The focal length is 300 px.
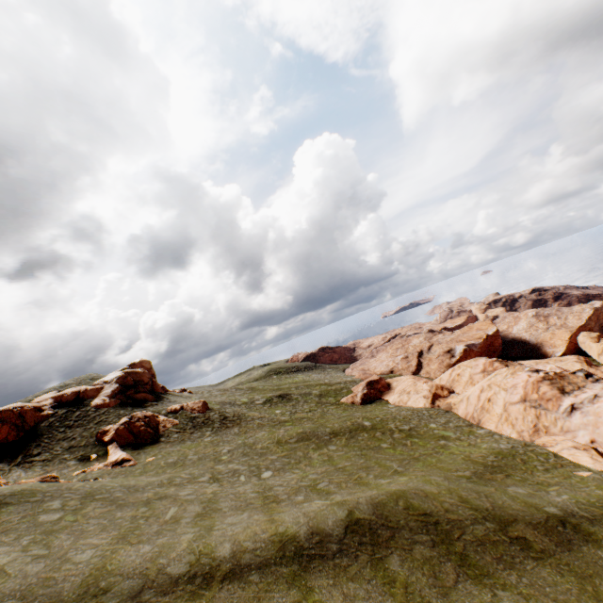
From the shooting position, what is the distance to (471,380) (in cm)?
4500

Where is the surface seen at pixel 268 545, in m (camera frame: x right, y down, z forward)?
(-1.33, 9.72, 11.98)

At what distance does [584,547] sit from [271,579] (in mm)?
13148

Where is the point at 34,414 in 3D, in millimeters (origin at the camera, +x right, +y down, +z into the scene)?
(-31534, 13292, 35594)

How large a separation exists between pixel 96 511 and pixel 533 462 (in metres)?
29.0

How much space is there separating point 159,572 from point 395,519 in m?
9.75

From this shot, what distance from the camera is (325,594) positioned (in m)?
10.1

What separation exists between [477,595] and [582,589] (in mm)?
3974

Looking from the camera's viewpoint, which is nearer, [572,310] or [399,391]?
[399,391]

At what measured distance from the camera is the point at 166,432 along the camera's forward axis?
35.6 metres

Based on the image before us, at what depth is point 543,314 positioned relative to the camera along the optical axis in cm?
7919

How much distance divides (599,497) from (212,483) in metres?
23.8

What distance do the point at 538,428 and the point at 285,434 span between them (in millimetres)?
24399

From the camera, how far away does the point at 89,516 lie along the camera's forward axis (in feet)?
49.3

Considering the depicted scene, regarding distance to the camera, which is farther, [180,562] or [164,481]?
[164,481]

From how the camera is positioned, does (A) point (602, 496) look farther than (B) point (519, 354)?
No

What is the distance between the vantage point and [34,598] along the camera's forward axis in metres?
9.29

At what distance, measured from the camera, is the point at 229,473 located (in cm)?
2453

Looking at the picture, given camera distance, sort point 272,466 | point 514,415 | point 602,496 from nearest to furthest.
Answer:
point 602,496, point 272,466, point 514,415

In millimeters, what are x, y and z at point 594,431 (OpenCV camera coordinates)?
(23651, 10516, 24297)

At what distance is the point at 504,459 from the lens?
918 inches

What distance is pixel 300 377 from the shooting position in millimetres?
76938

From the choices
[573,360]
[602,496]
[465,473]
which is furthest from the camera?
[573,360]
